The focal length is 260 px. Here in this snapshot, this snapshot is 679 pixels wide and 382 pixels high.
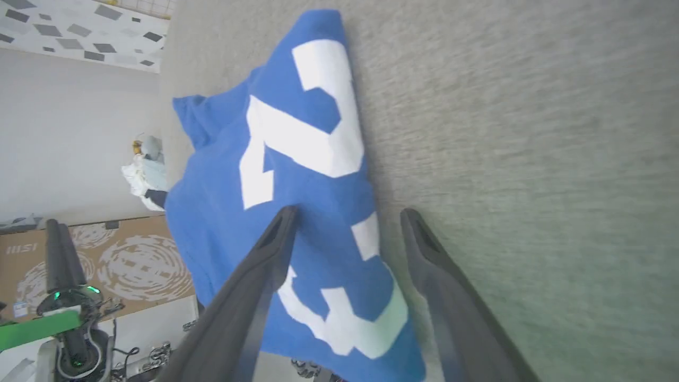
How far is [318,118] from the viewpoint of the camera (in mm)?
101

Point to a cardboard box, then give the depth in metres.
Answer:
(132, 260), 1.299 metres

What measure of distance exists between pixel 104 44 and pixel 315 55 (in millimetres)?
1439

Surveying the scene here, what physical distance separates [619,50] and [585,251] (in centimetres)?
5.1

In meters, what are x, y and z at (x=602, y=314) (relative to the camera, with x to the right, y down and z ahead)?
(0.070, 0.033, 0.066)

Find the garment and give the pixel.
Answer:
(286, 132)

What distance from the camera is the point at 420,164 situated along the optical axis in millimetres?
97

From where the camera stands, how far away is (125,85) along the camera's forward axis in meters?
1.371

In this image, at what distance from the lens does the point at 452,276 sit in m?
0.073

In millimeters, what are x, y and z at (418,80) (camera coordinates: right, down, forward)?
(29, -40, 93)

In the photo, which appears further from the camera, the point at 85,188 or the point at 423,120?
the point at 85,188

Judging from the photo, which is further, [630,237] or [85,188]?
[85,188]

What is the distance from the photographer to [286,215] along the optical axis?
100 mm

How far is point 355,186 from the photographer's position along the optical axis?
10.1cm

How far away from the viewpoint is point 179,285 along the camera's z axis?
4.680 ft

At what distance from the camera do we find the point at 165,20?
941 millimetres

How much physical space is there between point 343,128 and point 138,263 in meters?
1.648

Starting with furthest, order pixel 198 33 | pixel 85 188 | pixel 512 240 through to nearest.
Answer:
pixel 85 188
pixel 198 33
pixel 512 240

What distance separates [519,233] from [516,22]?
61mm
